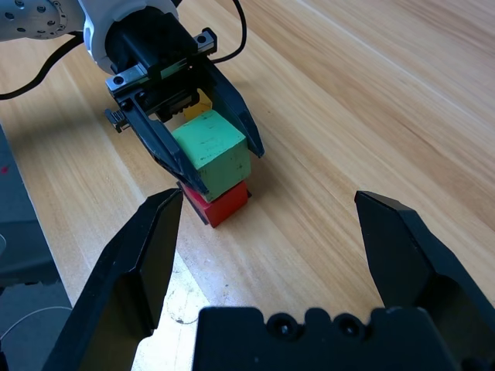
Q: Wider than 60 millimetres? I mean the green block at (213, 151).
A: No
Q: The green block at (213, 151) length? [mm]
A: 57 millimetres.
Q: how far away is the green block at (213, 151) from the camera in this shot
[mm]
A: Its depth is about 199 millimetres.
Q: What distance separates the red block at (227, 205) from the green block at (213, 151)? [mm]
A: It's about 67 millimetres.
